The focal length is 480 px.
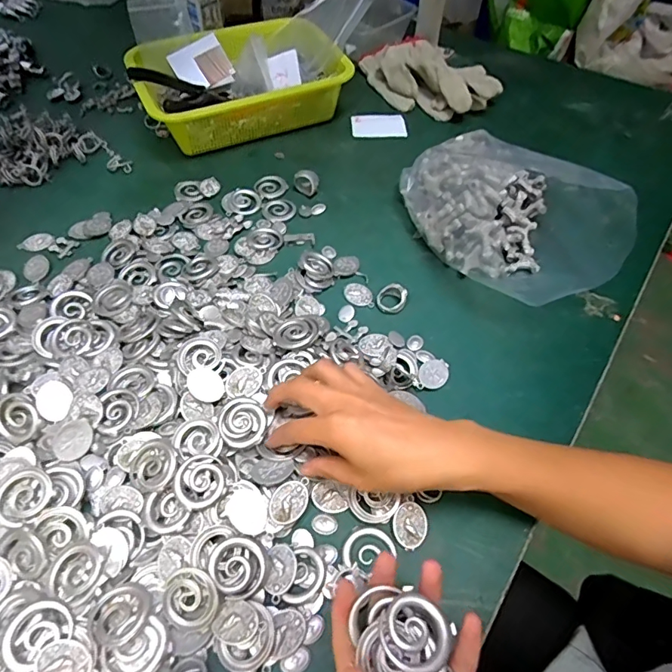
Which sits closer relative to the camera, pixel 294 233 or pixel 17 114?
pixel 294 233

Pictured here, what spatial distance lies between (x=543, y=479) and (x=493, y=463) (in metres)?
0.036

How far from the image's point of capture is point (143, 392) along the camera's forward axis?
40.1cm

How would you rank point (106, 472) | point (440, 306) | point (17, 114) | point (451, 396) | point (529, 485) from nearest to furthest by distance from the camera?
point (529, 485)
point (106, 472)
point (451, 396)
point (440, 306)
point (17, 114)

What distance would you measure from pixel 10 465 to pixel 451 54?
33.16 inches

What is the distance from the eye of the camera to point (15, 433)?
1.233 ft

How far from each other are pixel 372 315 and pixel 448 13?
2019 millimetres

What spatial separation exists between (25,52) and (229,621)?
86.8 centimetres

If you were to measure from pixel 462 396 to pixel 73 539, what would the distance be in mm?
318

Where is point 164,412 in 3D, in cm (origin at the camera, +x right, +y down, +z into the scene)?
(-14.3, 6.4, 39.6)

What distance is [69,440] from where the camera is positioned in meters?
0.362

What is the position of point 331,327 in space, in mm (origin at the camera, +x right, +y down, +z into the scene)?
(-5, -8, 455)

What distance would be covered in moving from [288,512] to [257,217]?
1.122 ft

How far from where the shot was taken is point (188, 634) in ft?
1.011

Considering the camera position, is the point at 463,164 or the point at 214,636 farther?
the point at 463,164

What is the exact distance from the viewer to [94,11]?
864 millimetres

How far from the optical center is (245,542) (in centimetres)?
33.1

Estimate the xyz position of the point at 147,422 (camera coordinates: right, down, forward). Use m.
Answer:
(-0.152, 0.070, 0.383)

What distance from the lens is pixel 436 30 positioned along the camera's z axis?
779 mm

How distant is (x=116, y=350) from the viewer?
43.1 cm

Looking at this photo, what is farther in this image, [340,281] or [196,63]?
[196,63]

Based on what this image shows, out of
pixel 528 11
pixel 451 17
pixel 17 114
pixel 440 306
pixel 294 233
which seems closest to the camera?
pixel 440 306

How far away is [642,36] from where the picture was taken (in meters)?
1.462
